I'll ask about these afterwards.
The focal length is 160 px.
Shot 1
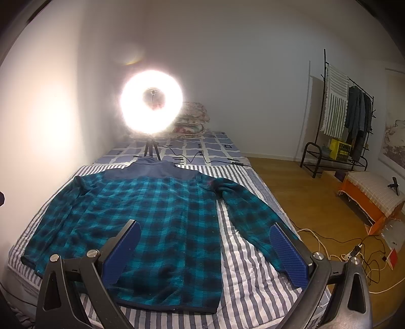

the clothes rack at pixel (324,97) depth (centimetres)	142.1
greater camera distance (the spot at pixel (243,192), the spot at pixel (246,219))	spot at pixel (243,192)
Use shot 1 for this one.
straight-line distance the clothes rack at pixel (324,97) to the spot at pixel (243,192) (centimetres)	202.0
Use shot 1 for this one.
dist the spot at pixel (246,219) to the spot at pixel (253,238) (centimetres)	7.5
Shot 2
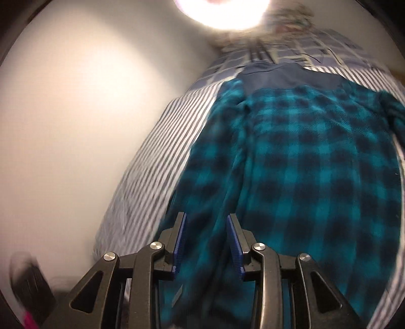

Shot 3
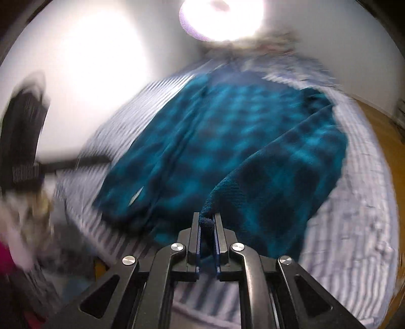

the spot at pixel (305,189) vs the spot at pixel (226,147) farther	spot at pixel (226,147)
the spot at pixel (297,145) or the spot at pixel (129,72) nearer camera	spot at pixel (297,145)
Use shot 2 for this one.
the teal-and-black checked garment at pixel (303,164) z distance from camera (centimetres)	17.7
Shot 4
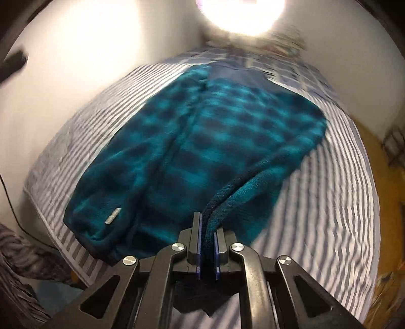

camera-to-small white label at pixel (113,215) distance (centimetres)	18.4
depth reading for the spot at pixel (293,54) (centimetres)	74.6
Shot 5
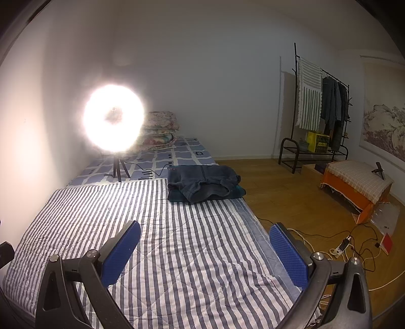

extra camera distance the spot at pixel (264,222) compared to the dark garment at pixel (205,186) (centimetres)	30.7
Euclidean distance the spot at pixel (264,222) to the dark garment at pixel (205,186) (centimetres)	59.3
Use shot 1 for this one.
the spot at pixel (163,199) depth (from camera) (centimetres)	51.9
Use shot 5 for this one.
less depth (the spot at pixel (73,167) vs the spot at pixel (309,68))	spot at pixel (73,167)
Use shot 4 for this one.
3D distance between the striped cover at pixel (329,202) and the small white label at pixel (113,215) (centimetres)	35.5
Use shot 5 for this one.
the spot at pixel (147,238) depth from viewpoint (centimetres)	45.9
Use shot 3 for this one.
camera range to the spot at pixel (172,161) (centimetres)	27.1
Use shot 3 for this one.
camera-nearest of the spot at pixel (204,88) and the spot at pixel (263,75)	spot at pixel (204,88)
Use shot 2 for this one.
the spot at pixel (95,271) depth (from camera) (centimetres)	4.9
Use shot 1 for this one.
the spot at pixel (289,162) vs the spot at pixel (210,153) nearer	spot at pixel (210,153)
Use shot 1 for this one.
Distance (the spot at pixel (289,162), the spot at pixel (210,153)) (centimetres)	161.8
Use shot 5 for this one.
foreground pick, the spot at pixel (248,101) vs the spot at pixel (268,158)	spot at pixel (248,101)
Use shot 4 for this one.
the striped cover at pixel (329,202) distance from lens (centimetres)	21.2
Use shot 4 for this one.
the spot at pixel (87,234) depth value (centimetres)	16.1
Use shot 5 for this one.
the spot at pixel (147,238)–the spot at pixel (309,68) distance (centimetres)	259.1
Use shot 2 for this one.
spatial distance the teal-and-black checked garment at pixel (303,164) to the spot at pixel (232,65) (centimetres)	75.4
